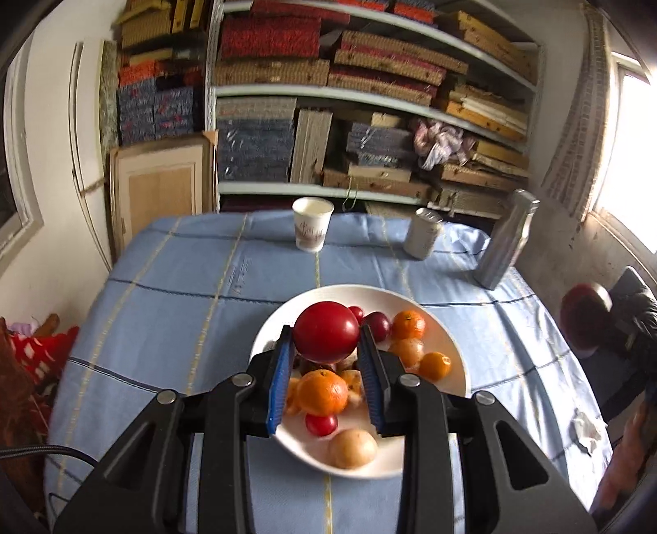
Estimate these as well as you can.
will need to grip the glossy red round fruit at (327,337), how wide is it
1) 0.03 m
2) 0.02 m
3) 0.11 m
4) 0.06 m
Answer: 1
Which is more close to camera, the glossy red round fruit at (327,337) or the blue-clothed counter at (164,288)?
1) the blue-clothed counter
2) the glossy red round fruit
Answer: 2
